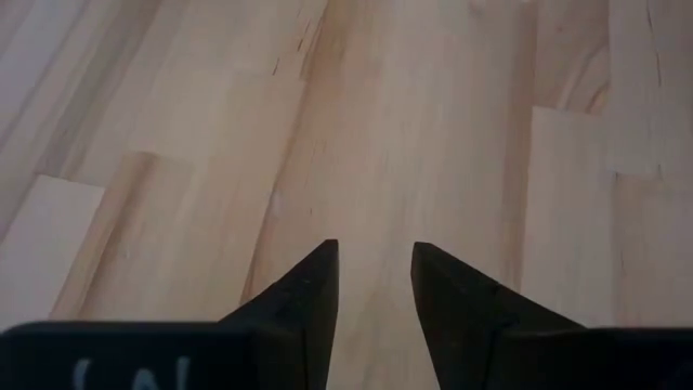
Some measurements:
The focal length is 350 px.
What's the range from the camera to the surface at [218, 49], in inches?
8.3 inches
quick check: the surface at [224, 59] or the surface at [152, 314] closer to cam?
the surface at [152, 314]
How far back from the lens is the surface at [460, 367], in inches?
2.8 inches
